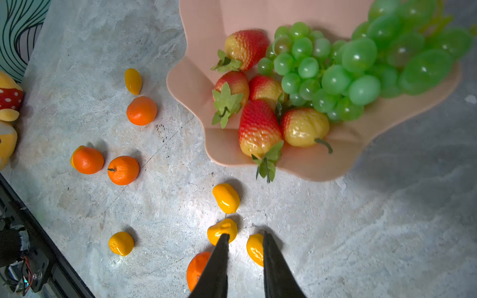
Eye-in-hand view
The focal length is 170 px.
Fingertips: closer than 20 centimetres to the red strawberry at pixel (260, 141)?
Yes

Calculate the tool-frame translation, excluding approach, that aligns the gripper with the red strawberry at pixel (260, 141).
1.5 centimetres right, 2.7 centimetres up

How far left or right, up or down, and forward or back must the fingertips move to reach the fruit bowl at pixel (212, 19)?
4.0 centimetres left, 12.8 centimetres up, 19.2 centimetres forward

